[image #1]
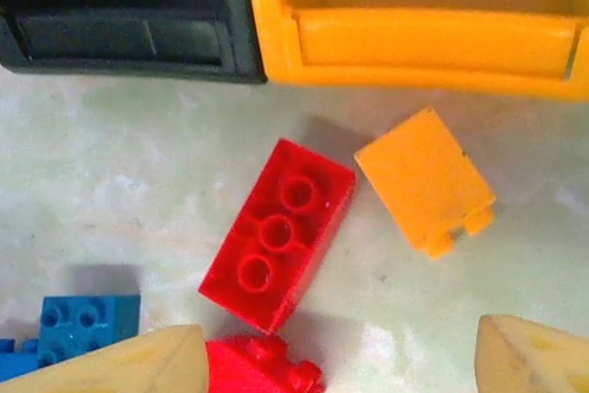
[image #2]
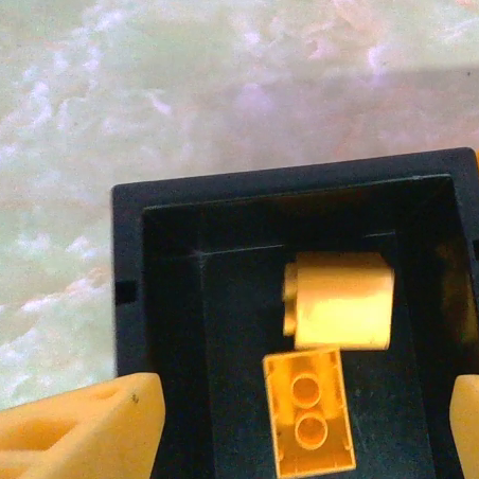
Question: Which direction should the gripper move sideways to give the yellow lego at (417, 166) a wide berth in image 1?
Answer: left

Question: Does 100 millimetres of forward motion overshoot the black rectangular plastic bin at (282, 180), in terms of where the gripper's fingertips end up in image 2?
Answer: Yes.

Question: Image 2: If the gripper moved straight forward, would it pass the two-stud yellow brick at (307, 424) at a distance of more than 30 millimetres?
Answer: Yes.

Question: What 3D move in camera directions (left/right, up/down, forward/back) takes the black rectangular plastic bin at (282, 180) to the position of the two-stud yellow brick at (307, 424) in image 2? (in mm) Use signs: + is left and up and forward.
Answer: -9, -95, 36

